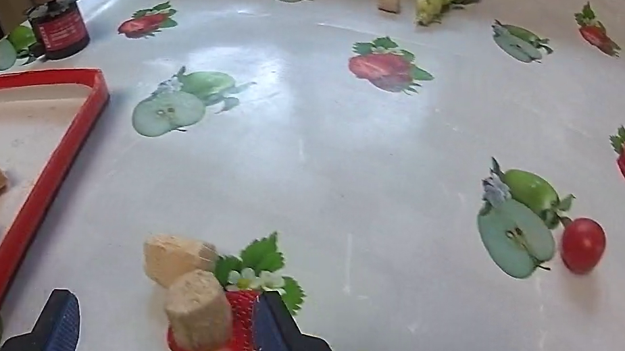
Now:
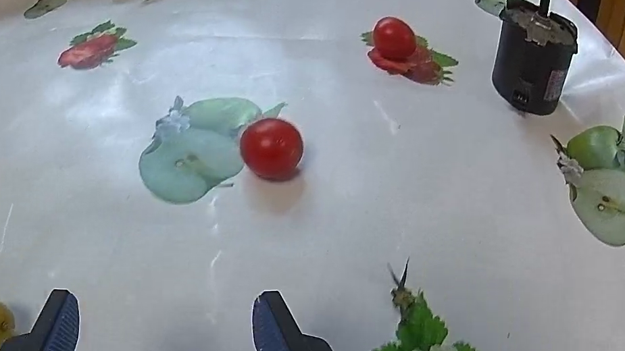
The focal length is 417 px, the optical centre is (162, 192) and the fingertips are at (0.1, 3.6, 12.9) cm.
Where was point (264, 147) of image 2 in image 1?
[586, 246]
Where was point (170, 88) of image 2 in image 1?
[481, 144]
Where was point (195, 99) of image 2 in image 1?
[508, 166]
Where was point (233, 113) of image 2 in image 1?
[540, 193]
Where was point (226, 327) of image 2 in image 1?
out of view
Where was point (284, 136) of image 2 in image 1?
[599, 240]
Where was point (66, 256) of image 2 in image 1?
[424, 312]
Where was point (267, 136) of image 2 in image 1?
[587, 236]
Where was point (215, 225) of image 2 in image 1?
[541, 307]
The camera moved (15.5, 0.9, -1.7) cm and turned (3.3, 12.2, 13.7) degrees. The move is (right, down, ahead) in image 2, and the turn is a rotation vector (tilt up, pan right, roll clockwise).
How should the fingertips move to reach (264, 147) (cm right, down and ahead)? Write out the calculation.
Match in image 1: (586, 246)
Lens distortion: too large to triangulate
Estimated depth ≈ 20.2 cm
Right of the camera ≈ 5.1 cm
Down from the camera ≈ -2.3 cm
From the fingertips = (right, down, depth) − fingertips = (5.1, -2.3, 20.2) − (0.1, 3.6, 12.9) = (5.0, -5.9, 7.3) cm
If I closed now, would that point be between the fingertips? no
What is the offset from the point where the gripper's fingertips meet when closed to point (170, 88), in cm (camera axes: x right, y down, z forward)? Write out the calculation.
Match in image 1: (481, 144)
Lens distortion: too large to triangulate
Estimated depth ≈ 29.0 cm
Right of the camera ≈ 0.6 cm
Down from the camera ≈ -7.5 cm
From the fingertips = (right, down, depth) − fingertips = (0.6, -7.5, 29.0) − (0.1, 3.6, 12.9) = (0.5, -11.1, 16.1) cm
If I closed now, would that point be between the fingertips? no
